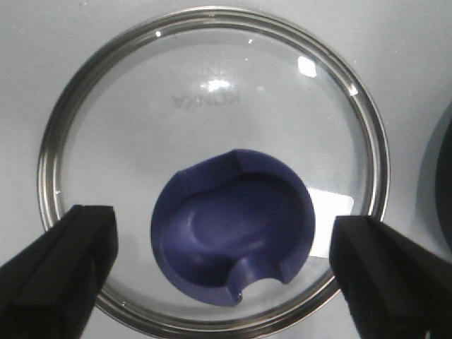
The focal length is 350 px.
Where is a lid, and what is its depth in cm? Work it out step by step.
Pixel: (198, 84)
Edge pixels: (121, 35), (310, 313)
Apparent size = √((310 - 121)² + (313 - 35)²) = 336 px
True size ≈ 17.7 cm
Distance from the camera = focal length · true size / apparent size = 350 · 17.7 / 336 = 18.4 cm
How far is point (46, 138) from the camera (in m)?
0.174
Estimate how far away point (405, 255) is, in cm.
8.2
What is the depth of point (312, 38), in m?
0.177
